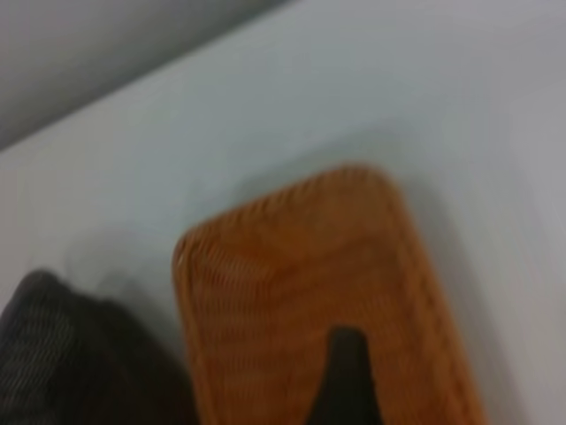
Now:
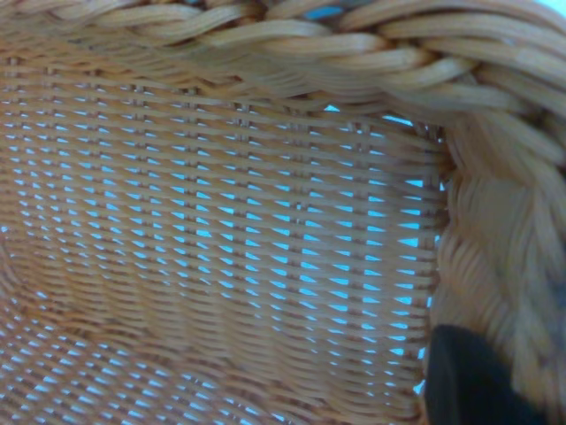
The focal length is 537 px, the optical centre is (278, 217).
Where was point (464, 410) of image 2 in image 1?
on the gripper
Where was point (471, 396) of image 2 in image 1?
on the gripper
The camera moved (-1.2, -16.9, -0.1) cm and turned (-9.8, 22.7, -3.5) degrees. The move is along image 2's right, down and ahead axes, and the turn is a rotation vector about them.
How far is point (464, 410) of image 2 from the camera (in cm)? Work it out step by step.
Same point in image 1: it moves with the camera, so can't triangulate
Depth ≈ 8.9 cm
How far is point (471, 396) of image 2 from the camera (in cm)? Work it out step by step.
Same point in image 1: it moves with the camera, so can't triangulate
Depth ≈ 9.3 cm
